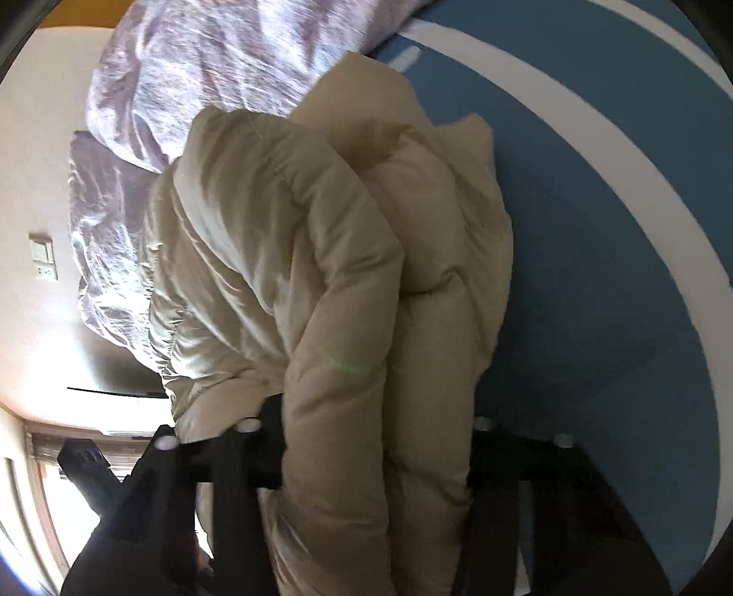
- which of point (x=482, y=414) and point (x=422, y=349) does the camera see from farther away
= point (x=482, y=414)
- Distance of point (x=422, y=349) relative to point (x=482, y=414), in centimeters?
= 6
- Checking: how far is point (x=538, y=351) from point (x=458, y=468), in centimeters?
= 6
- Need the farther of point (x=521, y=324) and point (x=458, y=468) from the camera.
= point (x=521, y=324)
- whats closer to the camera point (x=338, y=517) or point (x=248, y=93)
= point (x=338, y=517)
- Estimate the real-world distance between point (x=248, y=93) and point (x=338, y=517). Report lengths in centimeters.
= 33
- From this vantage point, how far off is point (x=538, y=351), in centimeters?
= 10
